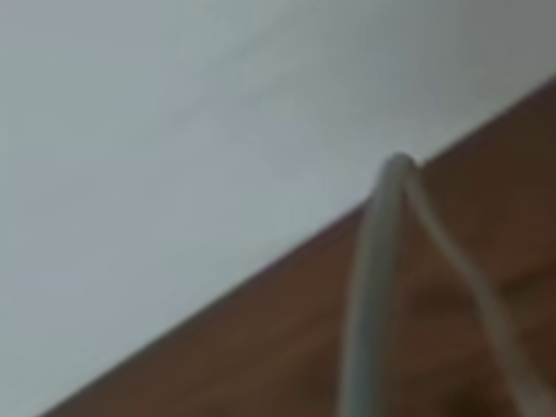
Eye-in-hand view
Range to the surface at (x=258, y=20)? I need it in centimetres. 34.5 centimetres.
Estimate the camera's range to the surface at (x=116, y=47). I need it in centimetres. 32.8 centimetres.
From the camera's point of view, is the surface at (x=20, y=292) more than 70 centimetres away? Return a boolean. False
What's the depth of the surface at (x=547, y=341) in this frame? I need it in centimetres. 38.6 centimetres.
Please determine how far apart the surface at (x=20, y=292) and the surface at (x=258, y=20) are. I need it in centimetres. 19.7 centimetres.
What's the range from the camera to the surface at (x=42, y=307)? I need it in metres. 0.437 metres.
